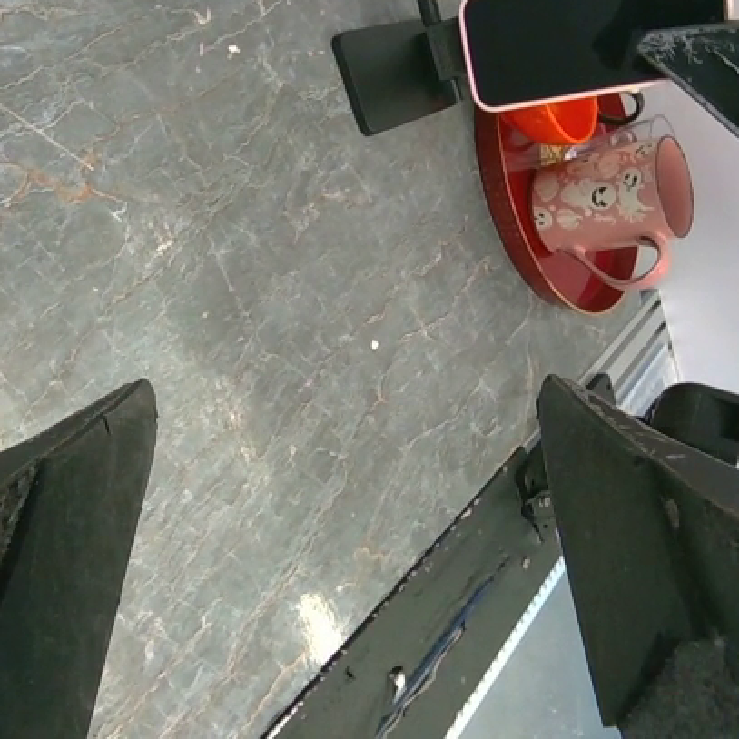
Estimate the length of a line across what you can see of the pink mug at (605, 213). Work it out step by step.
Physical span ≈ 13.2 cm
Endpoints: (532, 213), (692, 213)
Span in pixels = 692 − 532 = 160 px
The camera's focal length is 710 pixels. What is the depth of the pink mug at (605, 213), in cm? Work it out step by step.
Distance from the camera = focal length × physical span ÷ span in pixels = 710 × 13.2 ÷ 160 = 58.6 cm
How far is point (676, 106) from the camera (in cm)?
76.5
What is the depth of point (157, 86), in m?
0.367
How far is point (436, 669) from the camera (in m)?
0.485
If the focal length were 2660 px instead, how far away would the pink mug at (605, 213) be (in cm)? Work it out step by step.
Distance from the camera = focal length × physical span ÷ span in pixels = 2660 × 13.2 ÷ 160 = 219.4 cm
